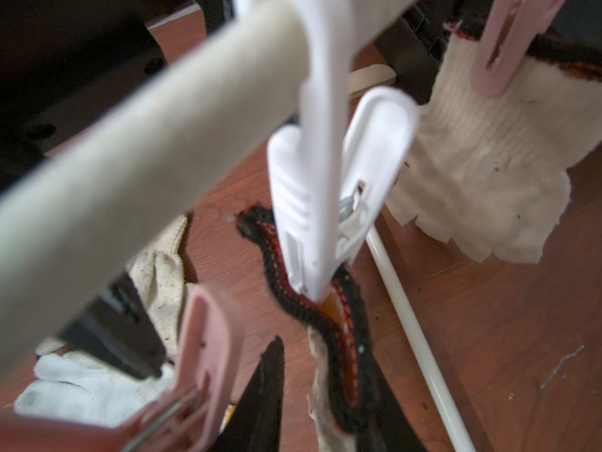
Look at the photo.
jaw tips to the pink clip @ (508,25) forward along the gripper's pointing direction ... 5.4 cm
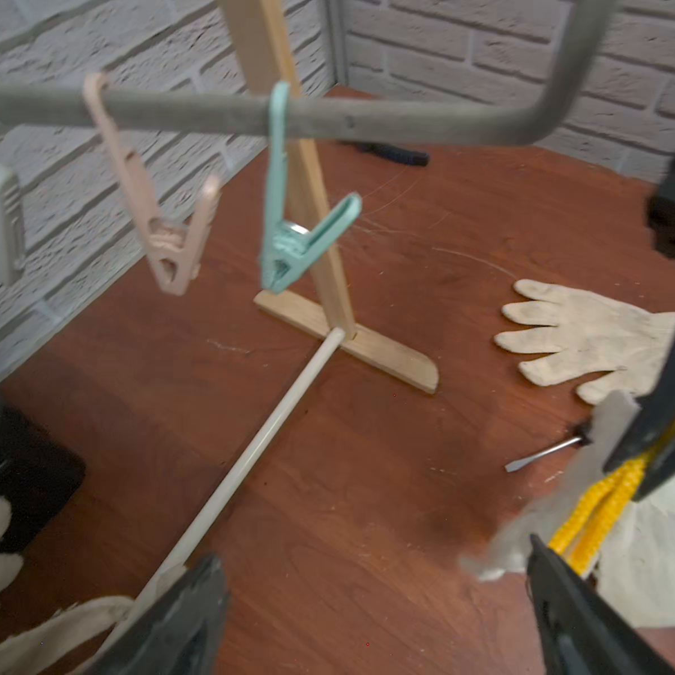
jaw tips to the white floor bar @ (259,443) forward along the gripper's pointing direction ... 21.0 cm
